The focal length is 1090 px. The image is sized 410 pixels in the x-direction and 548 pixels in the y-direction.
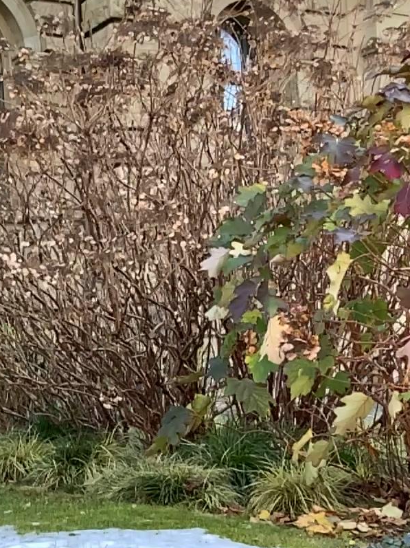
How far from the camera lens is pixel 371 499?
4636 millimetres

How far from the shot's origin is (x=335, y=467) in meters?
4.48

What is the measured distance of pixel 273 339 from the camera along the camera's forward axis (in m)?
3.83

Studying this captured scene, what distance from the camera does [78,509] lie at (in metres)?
4.66
